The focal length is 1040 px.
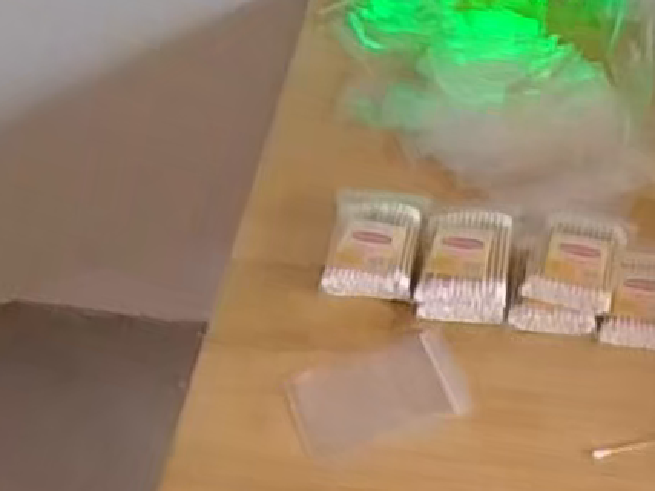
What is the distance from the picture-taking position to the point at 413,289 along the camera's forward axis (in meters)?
0.679

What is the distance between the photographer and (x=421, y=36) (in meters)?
0.900

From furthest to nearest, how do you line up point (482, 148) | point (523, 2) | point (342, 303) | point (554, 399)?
point (523, 2) > point (482, 148) > point (342, 303) > point (554, 399)

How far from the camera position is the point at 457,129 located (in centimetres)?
78.4

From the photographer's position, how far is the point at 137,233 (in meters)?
1.521

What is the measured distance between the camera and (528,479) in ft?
1.958

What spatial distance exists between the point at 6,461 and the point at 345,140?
0.752 m

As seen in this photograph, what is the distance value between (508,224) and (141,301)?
931 millimetres

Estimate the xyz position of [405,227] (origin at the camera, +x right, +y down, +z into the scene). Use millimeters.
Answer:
(54, -12, 712)

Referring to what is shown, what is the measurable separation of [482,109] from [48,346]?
0.804 metres

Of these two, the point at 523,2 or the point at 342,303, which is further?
the point at 523,2

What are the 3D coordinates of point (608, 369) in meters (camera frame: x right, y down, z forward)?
(0.177, 0.078, 0.640)

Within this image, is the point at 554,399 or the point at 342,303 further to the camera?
the point at 342,303

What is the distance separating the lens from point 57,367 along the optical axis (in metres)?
1.376

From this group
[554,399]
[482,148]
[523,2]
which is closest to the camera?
[554,399]

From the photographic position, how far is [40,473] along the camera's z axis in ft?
4.366

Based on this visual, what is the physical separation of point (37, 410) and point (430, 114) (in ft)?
2.543

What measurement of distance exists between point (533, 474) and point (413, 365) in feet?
0.365

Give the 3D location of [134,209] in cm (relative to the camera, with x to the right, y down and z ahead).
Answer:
(-26.8, -5.0, 151.2)

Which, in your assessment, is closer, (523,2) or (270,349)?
(270,349)

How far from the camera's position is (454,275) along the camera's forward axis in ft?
2.196

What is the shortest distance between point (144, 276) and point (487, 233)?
906 millimetres

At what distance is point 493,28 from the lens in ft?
2.965
